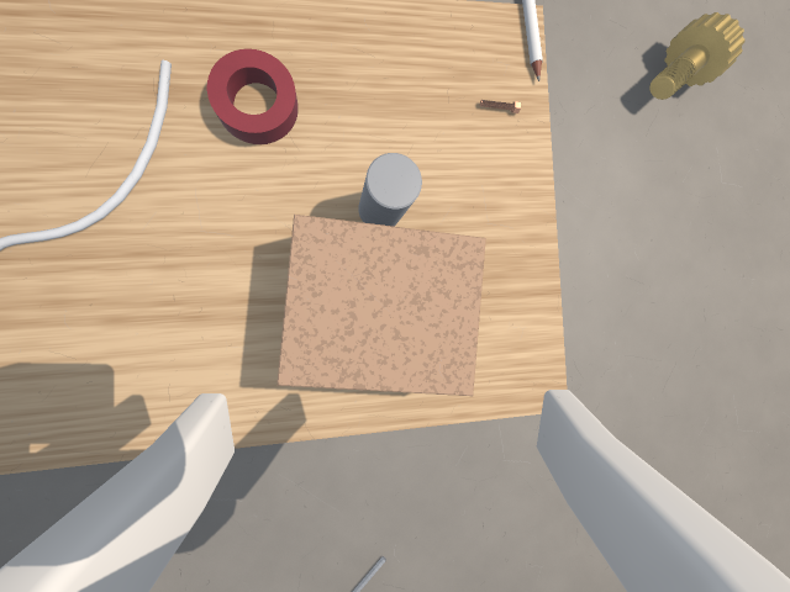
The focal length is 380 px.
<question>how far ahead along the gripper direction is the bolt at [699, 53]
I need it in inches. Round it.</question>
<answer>Still 9 in.</answer>
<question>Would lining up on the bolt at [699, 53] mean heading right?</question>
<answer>Yes.</answer>
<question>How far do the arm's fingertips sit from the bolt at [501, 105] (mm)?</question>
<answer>Estimated at 273 mm.</answer>
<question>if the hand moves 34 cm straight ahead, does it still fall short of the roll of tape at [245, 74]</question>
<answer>No.</answer>
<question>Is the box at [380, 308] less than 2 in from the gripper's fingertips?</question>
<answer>No.</answer>
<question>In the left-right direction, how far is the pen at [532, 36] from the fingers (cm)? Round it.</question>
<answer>I'd say 12 cm to the right.</answer>
